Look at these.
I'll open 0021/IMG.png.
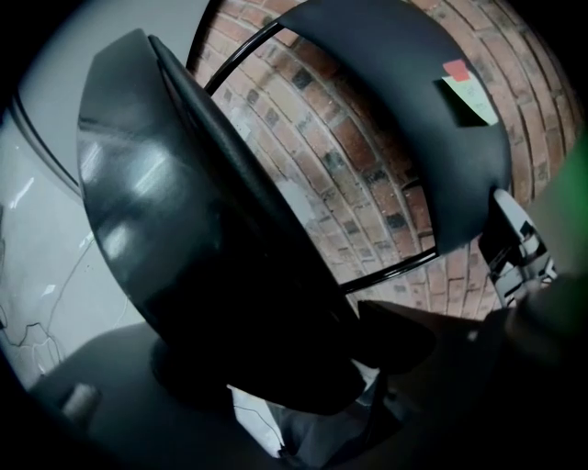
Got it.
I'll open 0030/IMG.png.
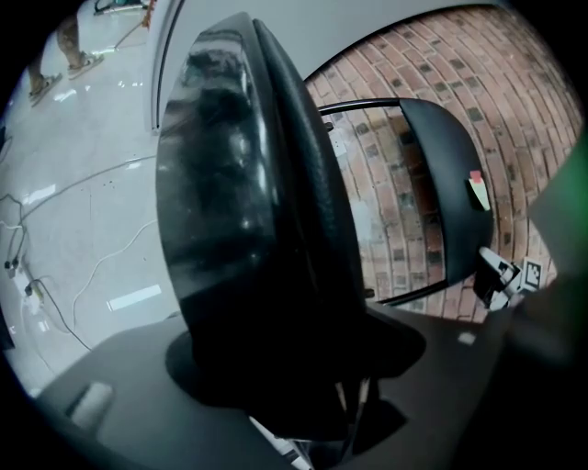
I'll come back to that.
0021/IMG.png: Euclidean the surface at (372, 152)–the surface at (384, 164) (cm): 3.2
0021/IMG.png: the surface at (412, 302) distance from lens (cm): 38.1
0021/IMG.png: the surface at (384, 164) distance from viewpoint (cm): 22.3
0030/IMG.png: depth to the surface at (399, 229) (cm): 37.6
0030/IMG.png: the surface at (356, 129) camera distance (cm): 38.0
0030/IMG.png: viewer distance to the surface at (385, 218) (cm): 39.9
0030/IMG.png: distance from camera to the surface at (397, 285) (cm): 40.8
